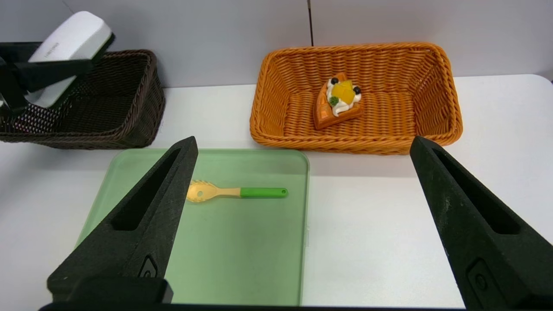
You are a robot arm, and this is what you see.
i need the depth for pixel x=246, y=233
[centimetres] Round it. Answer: 43 cm.
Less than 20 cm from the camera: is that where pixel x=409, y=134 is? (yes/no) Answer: No.
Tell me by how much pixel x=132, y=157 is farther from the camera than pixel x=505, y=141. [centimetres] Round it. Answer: 10 cm.
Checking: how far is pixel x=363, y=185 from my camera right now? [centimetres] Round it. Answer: 44 cm.
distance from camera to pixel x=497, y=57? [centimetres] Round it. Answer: 47 cm.
